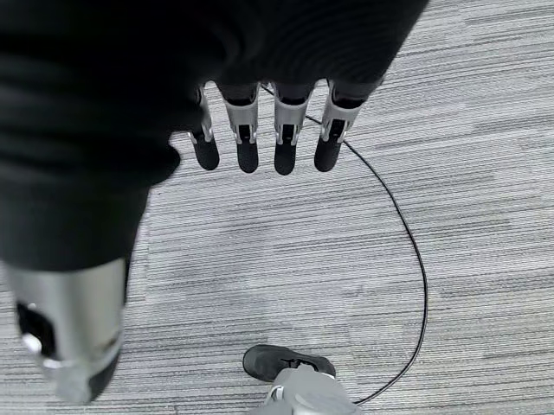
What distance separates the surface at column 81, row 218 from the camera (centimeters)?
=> Looks like 6.1 cm.
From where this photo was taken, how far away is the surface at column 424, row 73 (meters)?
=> Roughly 0.690 m from the viewpoint.
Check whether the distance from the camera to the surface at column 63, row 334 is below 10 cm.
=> Yes.
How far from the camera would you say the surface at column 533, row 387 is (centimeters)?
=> 49.5 cm from the camera.
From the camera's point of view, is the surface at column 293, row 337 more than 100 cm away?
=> No.
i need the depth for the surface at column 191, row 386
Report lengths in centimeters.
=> I'd say 56.2 cm.
